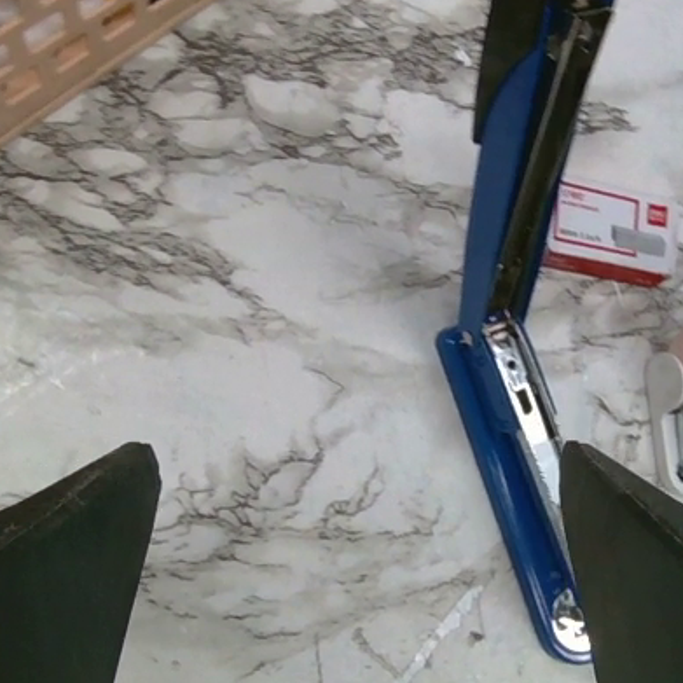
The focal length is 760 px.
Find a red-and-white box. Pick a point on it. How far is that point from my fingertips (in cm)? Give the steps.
Where the fingertips would meet: pixel (356, 459), depth ~ 14.9 cm
Red-and-white box: pixel (615, 240), depth ~ 33.4 cm
Forward = object depth - fingertip depth = 33.4 - 14.9 = 18.5 cm
Right of the fingertips ~ 10.6 cm
Down from the fingertips ~ -7.3 cm
Total distance = sqrt(forward**2 + right**2 + down**2) = sqrt(18.5**2 + 10.6**2 + (-7.3)**2) = 22.5 cm
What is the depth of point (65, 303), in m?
0.275
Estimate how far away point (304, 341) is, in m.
0.301
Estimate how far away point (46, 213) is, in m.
0.276
